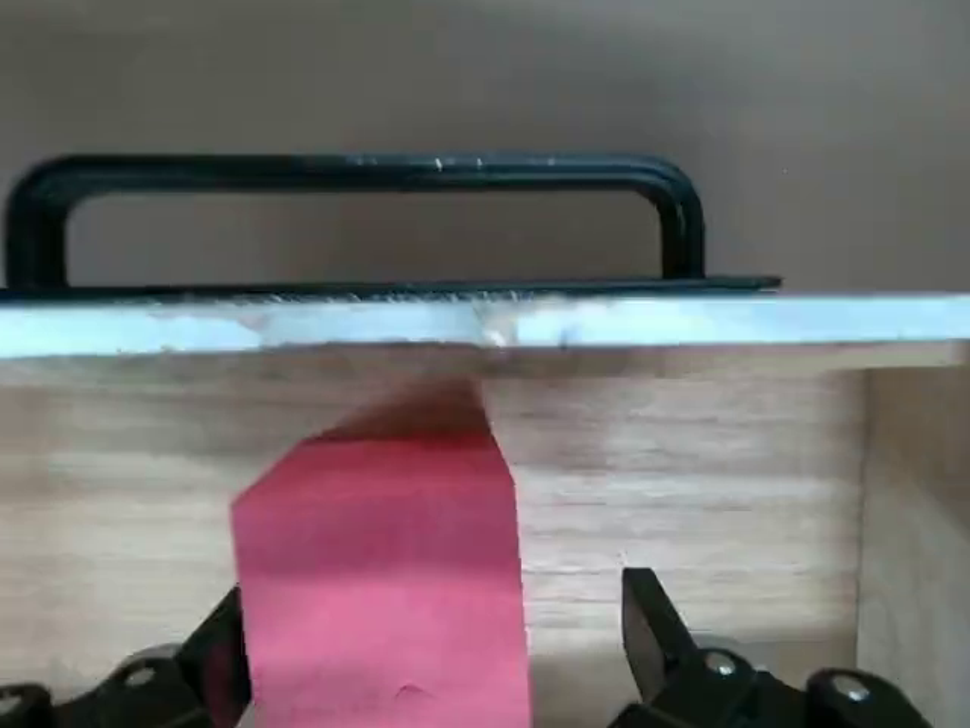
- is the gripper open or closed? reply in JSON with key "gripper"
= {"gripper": "open"}
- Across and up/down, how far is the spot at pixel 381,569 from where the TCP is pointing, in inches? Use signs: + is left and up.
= [+0.5, +0.8]
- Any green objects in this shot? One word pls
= No
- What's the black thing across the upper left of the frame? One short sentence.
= It's a black bar-shaped handle.
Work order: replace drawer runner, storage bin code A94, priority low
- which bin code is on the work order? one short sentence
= The bin code is A94.
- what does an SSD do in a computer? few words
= Stores data on flash memory
